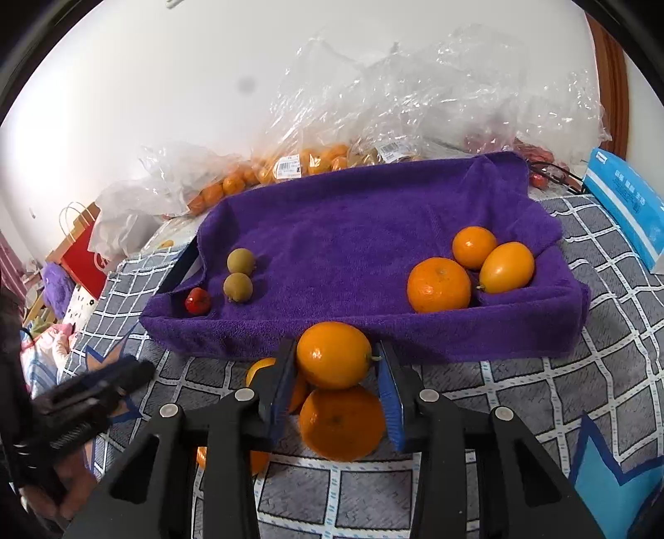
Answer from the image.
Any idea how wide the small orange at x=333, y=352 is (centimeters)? 3.2 cm.
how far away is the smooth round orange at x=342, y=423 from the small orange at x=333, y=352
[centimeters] 3.3 cm.
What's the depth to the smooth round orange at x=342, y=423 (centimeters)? 10.0 cm.
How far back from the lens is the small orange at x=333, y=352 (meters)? 0.104 m.
